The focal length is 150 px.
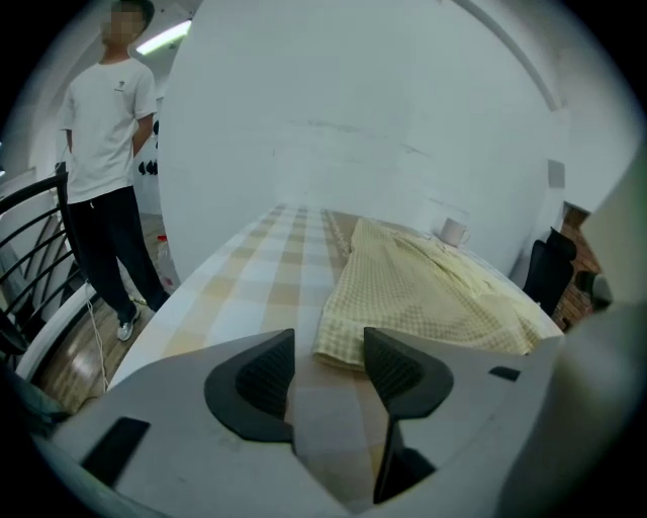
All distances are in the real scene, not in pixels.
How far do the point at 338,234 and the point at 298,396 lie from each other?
0.297 metres

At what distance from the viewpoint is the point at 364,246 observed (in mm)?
237

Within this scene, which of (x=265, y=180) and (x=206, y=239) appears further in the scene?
(x=206, y=239)

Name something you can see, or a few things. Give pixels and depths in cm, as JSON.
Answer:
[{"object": "shorts", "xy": [425, 299], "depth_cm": 14.3}]

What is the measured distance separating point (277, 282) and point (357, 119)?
1.778 ft

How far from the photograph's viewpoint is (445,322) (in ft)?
0.411

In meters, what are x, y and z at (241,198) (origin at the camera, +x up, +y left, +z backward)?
(0.213, 0.306, -0.491)

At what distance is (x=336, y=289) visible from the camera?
0.148 m

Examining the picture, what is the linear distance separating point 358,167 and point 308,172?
0.167 metres

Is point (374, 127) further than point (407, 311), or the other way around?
point (374, 127)

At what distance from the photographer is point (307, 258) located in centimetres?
22.1

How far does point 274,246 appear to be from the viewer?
0.234 meters

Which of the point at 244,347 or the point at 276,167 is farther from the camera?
the point at 276,167

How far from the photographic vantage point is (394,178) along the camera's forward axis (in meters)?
0.481

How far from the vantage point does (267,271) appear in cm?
17.7

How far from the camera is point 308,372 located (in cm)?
9.0

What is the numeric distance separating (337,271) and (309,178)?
398mm

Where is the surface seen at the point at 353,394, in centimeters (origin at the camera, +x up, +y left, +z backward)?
(-9.1, -1.8, -8.1)
